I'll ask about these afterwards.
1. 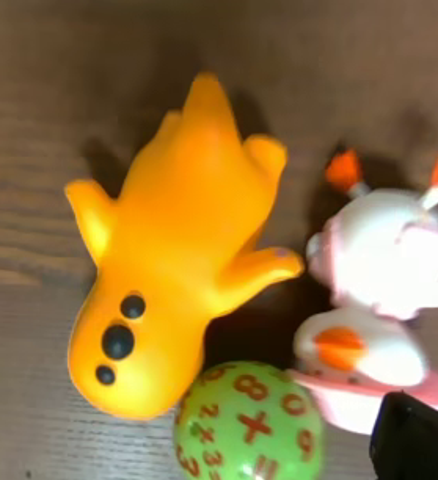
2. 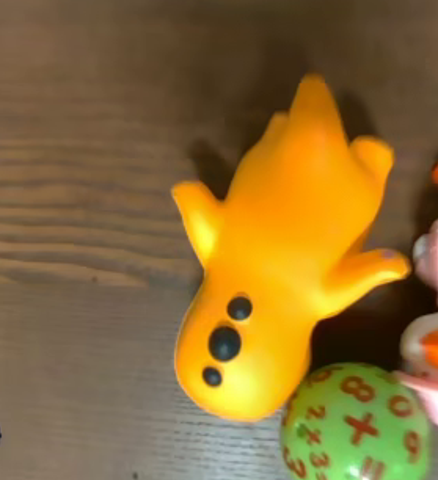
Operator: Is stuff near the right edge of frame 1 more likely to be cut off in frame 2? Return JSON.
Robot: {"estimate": "yes"}
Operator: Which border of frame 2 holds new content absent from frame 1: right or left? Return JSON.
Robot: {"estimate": "left"}
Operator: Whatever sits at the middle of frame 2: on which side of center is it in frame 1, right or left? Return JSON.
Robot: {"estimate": "left"}
